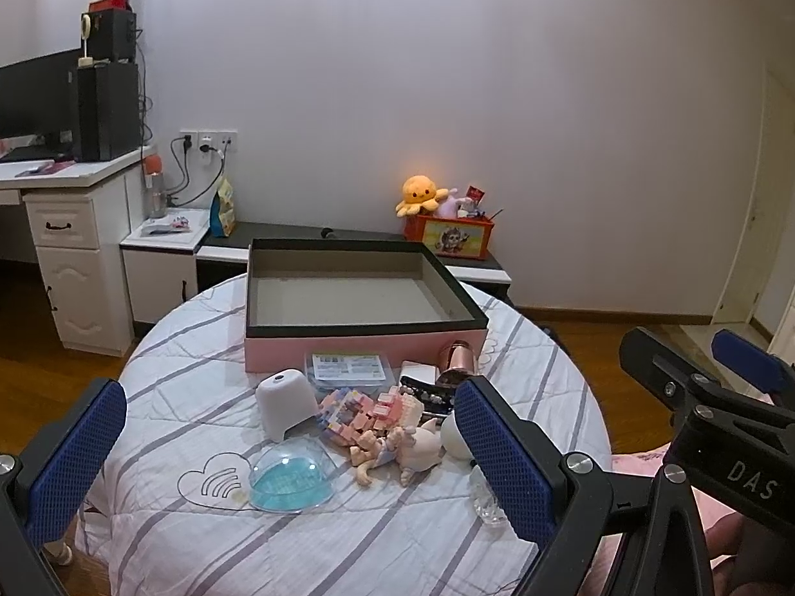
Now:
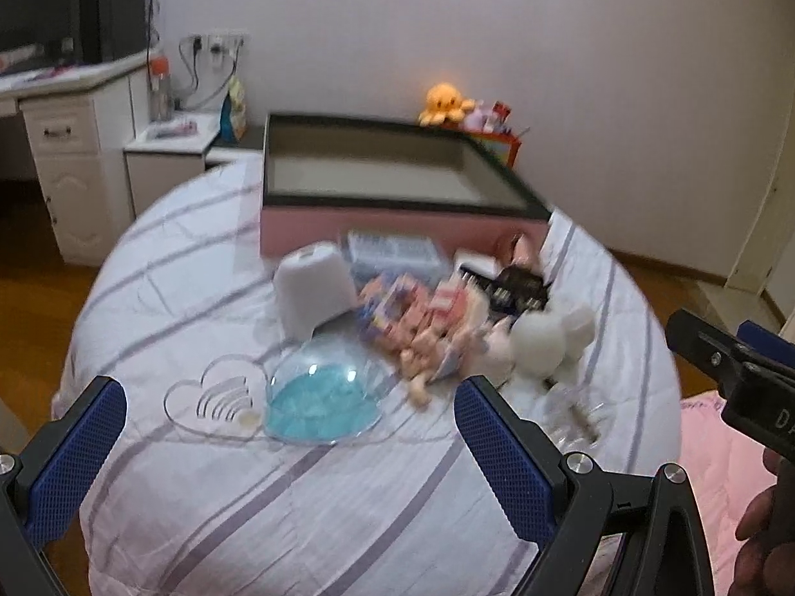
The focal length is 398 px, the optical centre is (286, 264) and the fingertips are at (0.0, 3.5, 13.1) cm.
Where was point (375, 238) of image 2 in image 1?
[334, 359]
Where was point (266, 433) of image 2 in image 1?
[251, 506]
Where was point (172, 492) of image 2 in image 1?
[186, 545]
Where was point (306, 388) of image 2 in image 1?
[279, 474]
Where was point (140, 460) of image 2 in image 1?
[161, 524]
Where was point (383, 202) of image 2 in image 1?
[344, 328]
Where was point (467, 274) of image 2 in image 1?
[406, 384]
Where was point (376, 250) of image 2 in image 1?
[334, 369]
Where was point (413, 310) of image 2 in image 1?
[360, 416]
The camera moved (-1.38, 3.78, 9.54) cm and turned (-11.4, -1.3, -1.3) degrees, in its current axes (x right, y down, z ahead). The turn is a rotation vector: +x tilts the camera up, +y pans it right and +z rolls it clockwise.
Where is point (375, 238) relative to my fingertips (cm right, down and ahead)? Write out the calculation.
Match in image 1: (334, 359)
Lens distortion: too large to triangulate
Depth by eye ≈ 31.3 cm
Right of the camera = (x - centre x) * depth / focal length = (375 - 286) * 31.3 / 398 = 7.0 cm
Down from the camera = (y - centre y) * depth / focal length = (238 - 264) * 31.3 / 398 = -2.0 cm
Offset = (right, down, depth) - fingertips = (7.0, -2.0, 31.3) - (0.0, 3.5, 13.1) = (7.0, -5.5, 18.2) cm
Between the fingers? no
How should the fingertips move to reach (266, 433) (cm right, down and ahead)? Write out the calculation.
Match in image 1: (251, 506)
Lens distortion: too large to triangulate
Depth by eye ≈ 20.4 cm
Right of the camera ≈ -1.1 cm
Down from the camera ≈ 9.3 cm
Offset = (right, down, depth) - fingertips = (-1.1, 9.3, 20.4) - (0.0, 3.5, 13.1) = (-1.1, 5.8, 7.3) cm
Between the fingers? no
